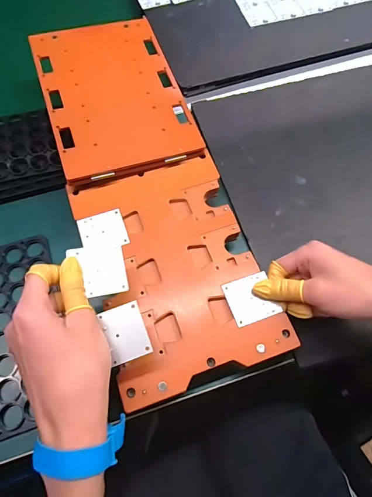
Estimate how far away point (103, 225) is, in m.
0.369
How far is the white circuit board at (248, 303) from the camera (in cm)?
34.3
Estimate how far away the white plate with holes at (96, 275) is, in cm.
30.8
